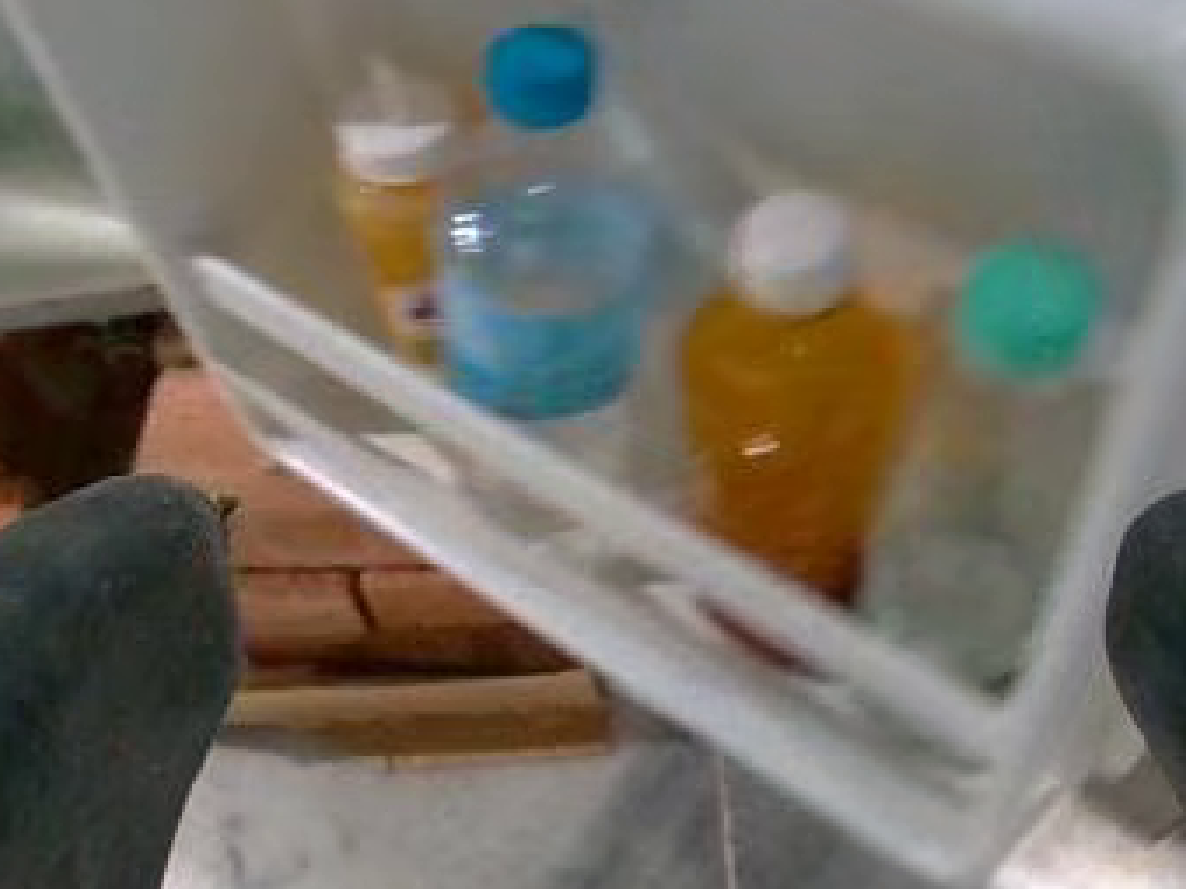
Can I get the width of the white cap at x=792, y=253?
A. 7.8 centimetres B. 4.9 centimetres C. 12.3 centimetres D. 3.1 centimetres

D. 3.1 centimetres

distance from camera to the blue label?
A. 7.5 centimetres B. 13.3 centimetres C. 42.4 centimetres D. 23.8 centimetres

C. 42.4 centimetres

Give the depth of the green cap at x=1030, y=306 relative to the camera.
A. 32.4 centimetres B. 94.6 centimetres C. 46.3 centimetres D. 66.2 centimetres

A. 32.4 centimetres

